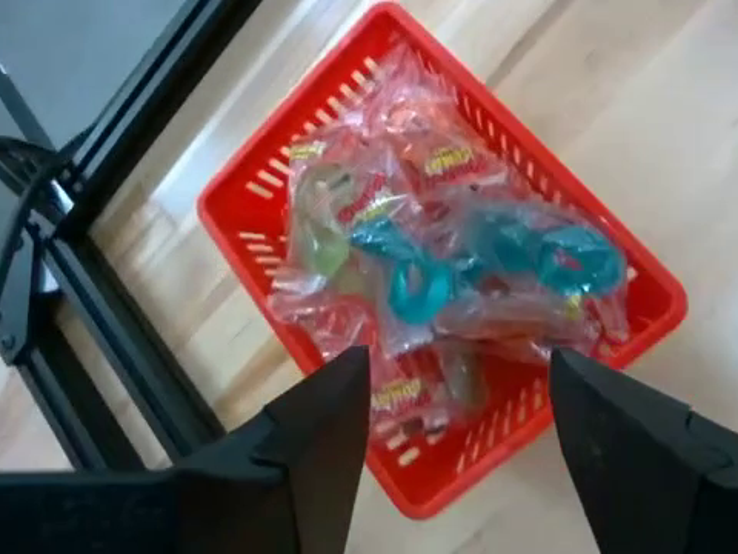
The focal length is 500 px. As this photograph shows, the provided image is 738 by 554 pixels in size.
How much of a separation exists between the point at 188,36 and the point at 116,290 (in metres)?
0.14

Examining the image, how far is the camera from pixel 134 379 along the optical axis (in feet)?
0.88

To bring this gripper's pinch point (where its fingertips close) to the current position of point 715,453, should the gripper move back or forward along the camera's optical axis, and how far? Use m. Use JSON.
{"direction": "back", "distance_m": 0.050}

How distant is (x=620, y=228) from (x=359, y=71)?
0.12 metres

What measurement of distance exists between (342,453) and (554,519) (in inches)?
6.13

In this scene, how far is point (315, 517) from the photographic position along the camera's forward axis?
68 millimetres

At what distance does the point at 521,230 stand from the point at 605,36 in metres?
0.11

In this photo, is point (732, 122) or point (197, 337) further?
point (197, 337)

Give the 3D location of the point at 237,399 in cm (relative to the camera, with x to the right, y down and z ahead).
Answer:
(-6.7, 6.3, 26.2)

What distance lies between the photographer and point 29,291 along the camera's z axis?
0.983ft

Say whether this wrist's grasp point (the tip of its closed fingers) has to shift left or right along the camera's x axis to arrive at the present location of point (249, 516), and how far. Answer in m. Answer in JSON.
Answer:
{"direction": "left", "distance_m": 0.032}

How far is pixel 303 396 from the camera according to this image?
80 millimetres

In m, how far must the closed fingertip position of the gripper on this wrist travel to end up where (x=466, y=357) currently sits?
0.07

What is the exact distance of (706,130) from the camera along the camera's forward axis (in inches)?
7.19

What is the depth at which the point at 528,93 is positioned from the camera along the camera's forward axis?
0.701 ft

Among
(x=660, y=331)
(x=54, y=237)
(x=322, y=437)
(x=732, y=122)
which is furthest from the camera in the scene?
(x=54, y=237)

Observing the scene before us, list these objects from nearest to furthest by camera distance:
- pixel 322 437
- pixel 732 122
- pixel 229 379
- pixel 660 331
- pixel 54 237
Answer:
1. pixel 322 437
2. pixel 660 331
3. pixel 732 122
4. pixel 229 379
5. pixel 54 237

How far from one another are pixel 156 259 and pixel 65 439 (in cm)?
10.8

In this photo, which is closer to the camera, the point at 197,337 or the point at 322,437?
the point at 322,437

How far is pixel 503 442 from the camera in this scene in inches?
6.08

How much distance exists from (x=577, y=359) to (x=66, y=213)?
0.29m

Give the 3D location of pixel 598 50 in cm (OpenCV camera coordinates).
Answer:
(9.8, -9.6, 20.3)

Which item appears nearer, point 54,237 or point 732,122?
point 732,122

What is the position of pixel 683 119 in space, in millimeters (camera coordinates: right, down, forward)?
(125, -63, 186)

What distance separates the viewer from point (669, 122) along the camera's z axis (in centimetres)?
18.9

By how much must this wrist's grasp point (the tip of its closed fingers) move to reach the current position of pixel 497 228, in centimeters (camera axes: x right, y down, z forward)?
(2.1, -3.6, 5.1)

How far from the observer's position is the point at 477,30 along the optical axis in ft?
0.74
